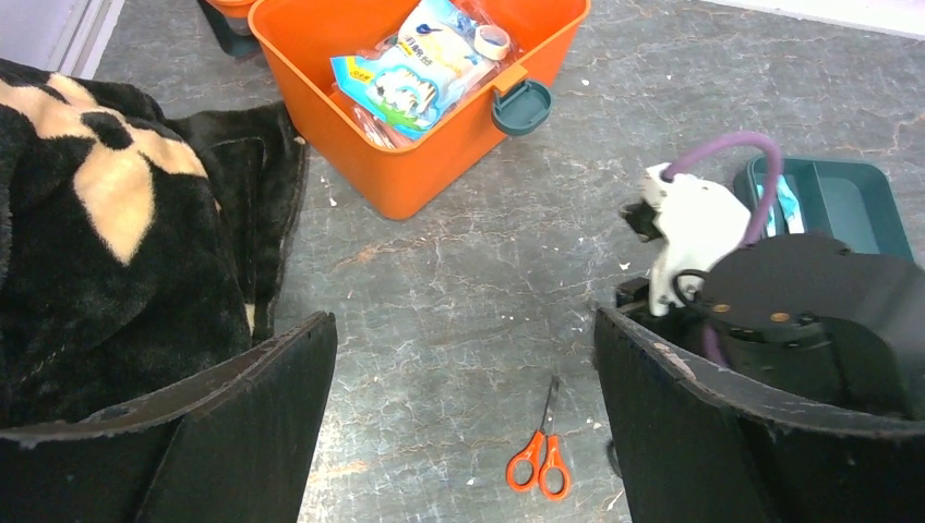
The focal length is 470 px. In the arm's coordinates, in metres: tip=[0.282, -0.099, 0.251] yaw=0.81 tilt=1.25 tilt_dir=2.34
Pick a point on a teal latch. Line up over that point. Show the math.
Teal latch: pixel (520, 107)
Going straight down, the gripper lands at: (425, 394)
Error right in the picture ≈ 0.058 m
Error up in the picture ≈ 0.192 m
Picture right, in the arm's axes = (cos(yaw), sin(yaw)) = (cos(0.81), sin(0.81)) = (0.689, 0.724)
Picture up, in the arm's axes = (-sin(yaw), cos(yaw)) = (-0.724, 0.689)
Move = error right * picture right + error up * picture up = 0.058 * (0.689, 0.724) + 0.192 * (-0.724, 0.689) = (-0.099, 0.174) m
Goal = tip + move = (0.282, -0.099) + (-0.099, 0.174) = (0.183, 0.075) m
Length of the move = sqrt((-0.099)^2 + 0.174^2) = 0.200 m
Lined up before the move (within 0.02 m)? 0.200 >= 0.02, so no
